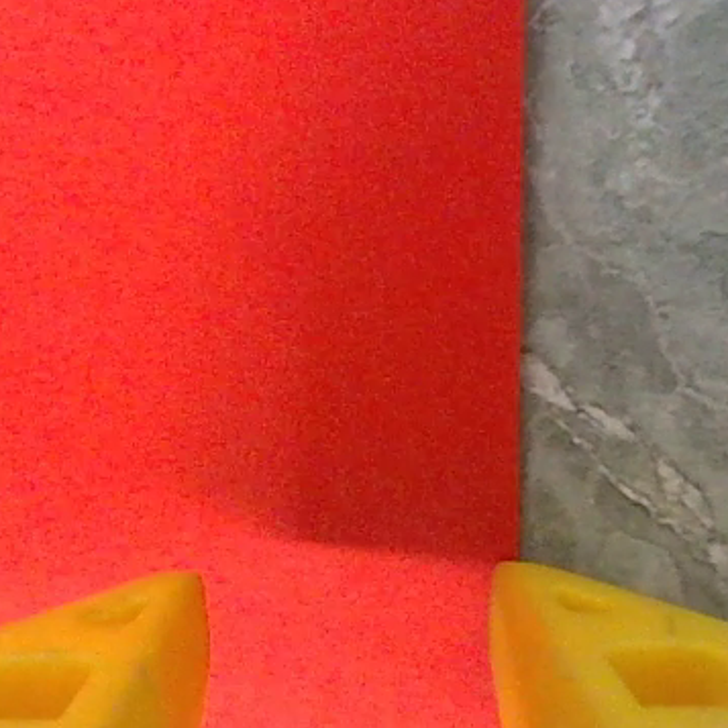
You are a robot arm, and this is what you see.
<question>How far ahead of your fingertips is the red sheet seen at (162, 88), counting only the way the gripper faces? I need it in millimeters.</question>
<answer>26 mm</answer>
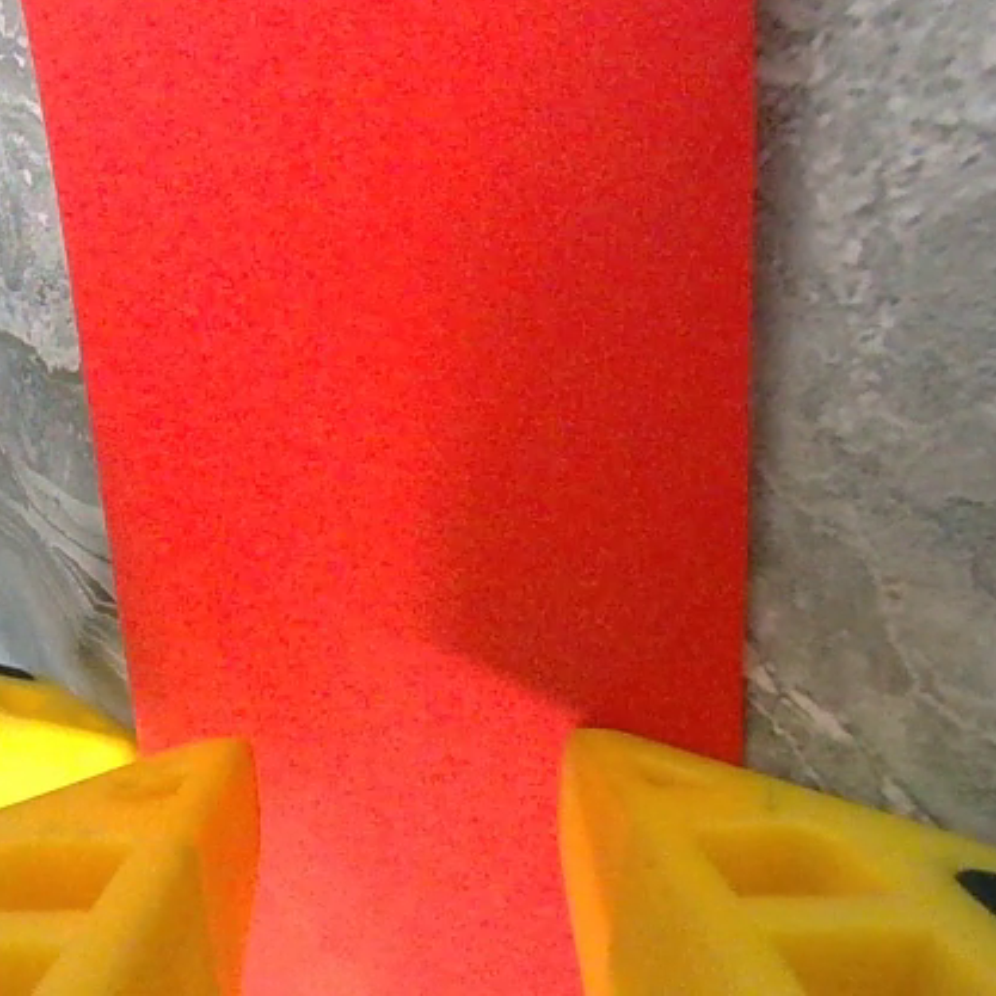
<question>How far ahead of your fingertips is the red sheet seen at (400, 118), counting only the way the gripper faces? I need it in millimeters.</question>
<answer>20 mm</answer>
